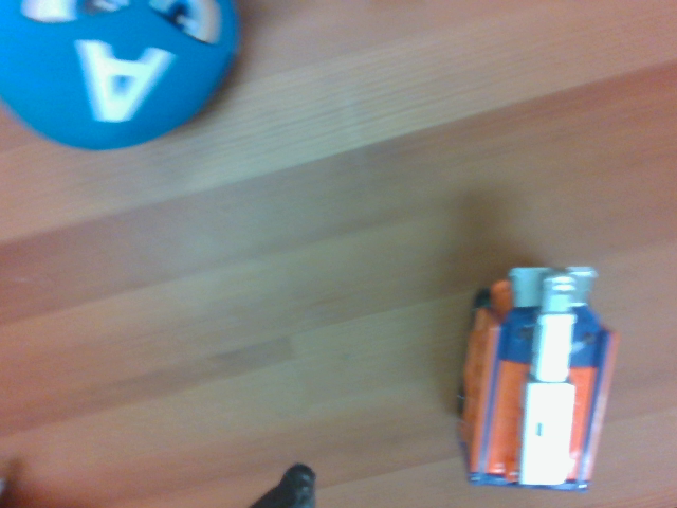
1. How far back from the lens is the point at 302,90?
299 mm
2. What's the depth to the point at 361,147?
303 mm
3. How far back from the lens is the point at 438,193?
305 mm
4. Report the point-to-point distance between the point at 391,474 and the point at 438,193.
143 mm
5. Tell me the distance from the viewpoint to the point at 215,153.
306 mm
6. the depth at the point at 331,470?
326 mm
